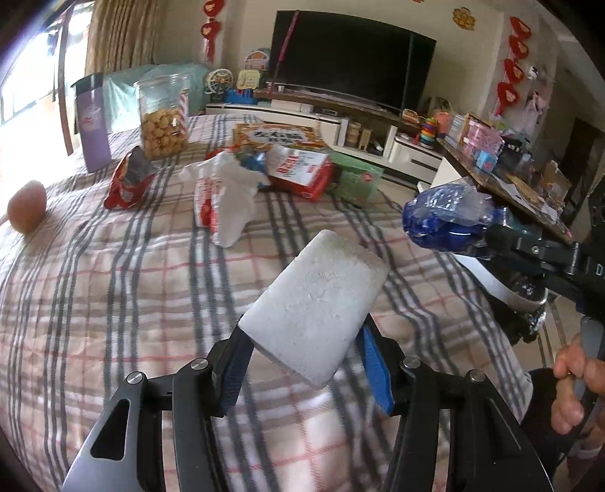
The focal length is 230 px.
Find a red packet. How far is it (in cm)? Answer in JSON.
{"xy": [127, 182], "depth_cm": 19.1}
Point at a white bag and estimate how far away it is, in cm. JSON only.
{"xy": [223, 197], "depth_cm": 17.5}
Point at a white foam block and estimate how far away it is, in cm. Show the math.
Pixel: (316, 309)
Edge pixels: (278, 276), (358, 331)
Size in the image = sqrt((358 - 278)**2 + (331 - 276)**2) = 97 px
Actual size ~ 4.7 cm
Distance from the camera = focal length * actual size / size in the image = 230 * 4.7 / 97 = 11.1 cm
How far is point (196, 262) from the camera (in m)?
0.177
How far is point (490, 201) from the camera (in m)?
0.120
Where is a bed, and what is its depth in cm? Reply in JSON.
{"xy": [114, 288], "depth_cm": 14.1}
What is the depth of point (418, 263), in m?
0.216
